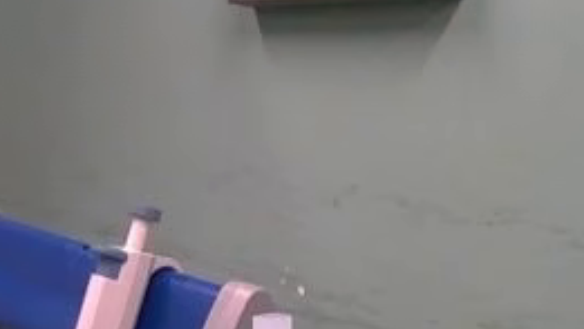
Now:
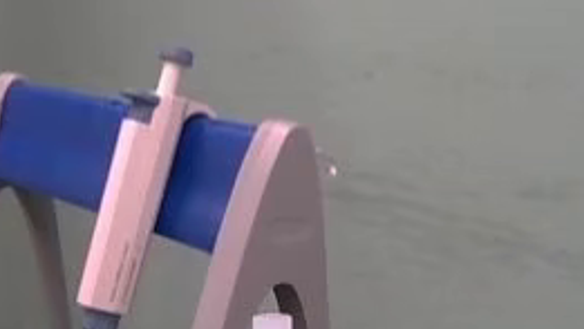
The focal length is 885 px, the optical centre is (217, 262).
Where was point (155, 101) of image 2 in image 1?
[123, 258]
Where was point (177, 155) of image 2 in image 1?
[143, 308]
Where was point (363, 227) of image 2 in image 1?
out of view
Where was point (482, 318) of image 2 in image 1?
out of view
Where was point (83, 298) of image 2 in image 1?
out of view
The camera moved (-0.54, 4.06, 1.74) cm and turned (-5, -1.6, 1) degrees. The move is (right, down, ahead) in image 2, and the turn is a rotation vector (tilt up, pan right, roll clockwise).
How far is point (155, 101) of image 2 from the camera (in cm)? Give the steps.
In image 1: (123, 258)
Lens distortion: small
With the camera's turn undone = (123, 258) rotated by (5, 1.6, -1) degrees = (147, 182)
Parallax in y = 182 − 101 = 81 px
Pixels from centre = 182 − 262 = -80 px
Depth = (focal length × move down − pixels from centre × move ahead) ÷ parallax = (885 × 4.06 − (-80) × 1.74) ÷ 81 = (3593.1 − (-139.2)) ÷ 81 = 3732.3 ÷ 81 = 46.1 cm
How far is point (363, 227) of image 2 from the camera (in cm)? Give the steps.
In image 1: out of view, so can't triangulate
Depth by eye ≈ 86.2 cm
